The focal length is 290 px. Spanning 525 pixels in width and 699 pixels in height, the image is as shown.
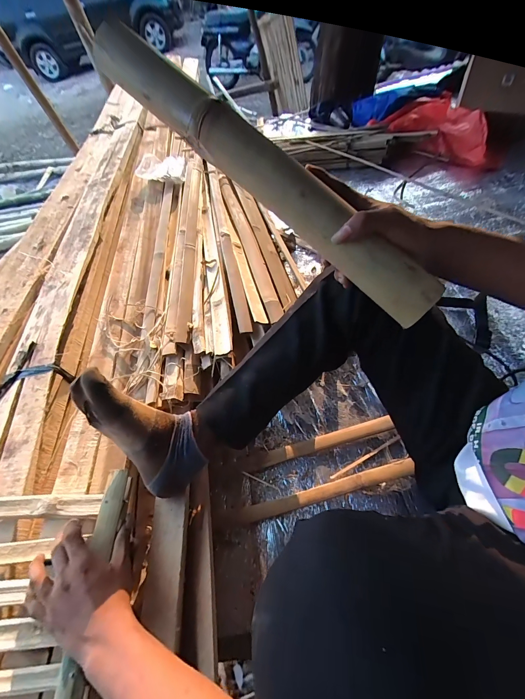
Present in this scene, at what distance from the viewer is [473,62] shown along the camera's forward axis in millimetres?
930

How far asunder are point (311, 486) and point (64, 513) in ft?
1.312

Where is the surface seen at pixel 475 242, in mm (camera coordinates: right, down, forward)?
(221, -112, 298)

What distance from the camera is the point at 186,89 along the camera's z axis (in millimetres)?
330

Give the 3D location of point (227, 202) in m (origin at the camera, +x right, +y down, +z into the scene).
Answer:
(-0.102, -0.425, 0.830)

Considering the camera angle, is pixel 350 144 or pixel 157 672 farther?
pixel 350 144

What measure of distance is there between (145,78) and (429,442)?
2.022 ft

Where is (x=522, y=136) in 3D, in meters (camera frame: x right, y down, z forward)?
(0.839, -0.690, 0.927)

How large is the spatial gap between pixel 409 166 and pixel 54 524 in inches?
51.66

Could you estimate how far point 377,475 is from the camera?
1.727ft

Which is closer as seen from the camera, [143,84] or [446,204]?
[143,84]

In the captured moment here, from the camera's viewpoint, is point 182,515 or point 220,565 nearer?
point 182,515

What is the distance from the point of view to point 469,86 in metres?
0.939

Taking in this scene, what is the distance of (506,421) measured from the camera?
30.8cm

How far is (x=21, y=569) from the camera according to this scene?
1.260 feet

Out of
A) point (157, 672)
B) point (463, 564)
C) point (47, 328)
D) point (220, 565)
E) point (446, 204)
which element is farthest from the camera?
point (446, 204)

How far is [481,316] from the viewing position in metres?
0.653

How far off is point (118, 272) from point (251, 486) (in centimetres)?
58.0

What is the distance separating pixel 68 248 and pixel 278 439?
2.430 feet

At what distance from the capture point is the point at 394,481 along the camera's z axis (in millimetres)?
530

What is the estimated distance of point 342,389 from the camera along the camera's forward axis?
636 mm

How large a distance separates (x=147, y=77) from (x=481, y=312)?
2.467 ft

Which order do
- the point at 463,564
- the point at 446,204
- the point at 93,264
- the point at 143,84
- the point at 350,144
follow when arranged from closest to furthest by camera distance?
the point at 463,564
the point at 143,84
the point at 93,264
the point at 446,204
the point at 350,144
